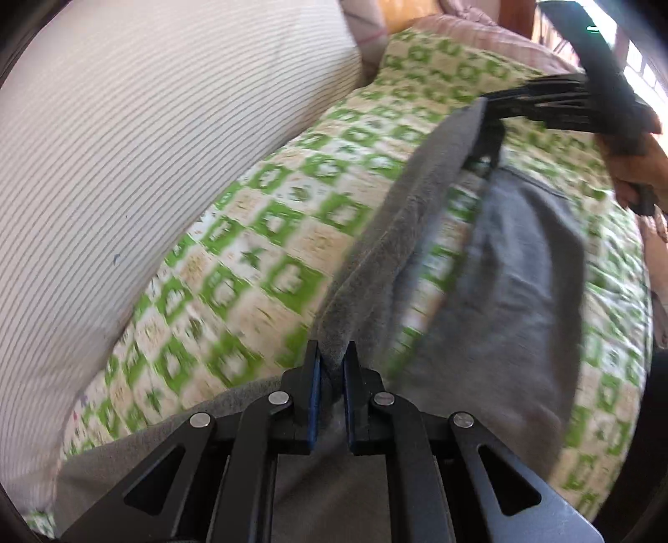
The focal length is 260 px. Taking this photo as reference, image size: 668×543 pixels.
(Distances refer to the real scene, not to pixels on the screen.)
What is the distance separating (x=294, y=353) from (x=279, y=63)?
0.360 m

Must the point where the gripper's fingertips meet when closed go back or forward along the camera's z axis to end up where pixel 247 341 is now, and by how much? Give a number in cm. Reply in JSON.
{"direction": "forward", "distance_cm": 4.4}

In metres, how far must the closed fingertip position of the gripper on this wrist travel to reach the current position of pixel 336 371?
0.024

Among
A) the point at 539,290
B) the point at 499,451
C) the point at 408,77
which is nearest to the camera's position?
the point at 499,451

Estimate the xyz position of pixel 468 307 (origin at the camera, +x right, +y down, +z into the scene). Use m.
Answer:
(0.095, 0.017, 0.159)

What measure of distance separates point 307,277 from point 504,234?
0.168 metres

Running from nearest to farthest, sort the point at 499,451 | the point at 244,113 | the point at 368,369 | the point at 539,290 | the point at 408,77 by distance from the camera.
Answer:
the point at 499,451, the point at 368,369, the point at 539,290, the point at 244,113, the point at 408,77

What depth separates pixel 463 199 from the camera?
7.95 inches

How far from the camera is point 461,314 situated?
0.515 ft

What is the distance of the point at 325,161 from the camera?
23.9cm

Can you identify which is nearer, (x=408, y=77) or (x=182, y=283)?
(x=182, y=283)

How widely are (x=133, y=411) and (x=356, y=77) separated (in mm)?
580

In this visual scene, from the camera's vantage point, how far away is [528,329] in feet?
0.460

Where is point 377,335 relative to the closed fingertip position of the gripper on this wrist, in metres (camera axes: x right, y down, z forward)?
(0.027, -0.005, 0.012)

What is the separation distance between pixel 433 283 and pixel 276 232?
0.430 feet

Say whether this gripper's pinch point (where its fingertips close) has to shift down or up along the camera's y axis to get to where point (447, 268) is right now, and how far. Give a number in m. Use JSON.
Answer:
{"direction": "up", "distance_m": 0.045}

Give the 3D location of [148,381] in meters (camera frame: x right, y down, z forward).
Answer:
(-0.156, 0.086, 0.167)

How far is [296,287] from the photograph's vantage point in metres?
0.187

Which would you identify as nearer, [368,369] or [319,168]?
[368,369]

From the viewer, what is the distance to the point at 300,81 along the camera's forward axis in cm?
29.5

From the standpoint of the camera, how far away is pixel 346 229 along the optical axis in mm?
205

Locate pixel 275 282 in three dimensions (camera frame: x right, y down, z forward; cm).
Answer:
(-4.1, 0.1, 19.1)

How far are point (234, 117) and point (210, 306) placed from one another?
0.232 metres

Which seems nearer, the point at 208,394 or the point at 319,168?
the point at 208,394

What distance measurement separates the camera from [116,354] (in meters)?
0.184

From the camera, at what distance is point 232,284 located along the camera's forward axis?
194mm

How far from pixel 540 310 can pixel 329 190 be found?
0.205 m
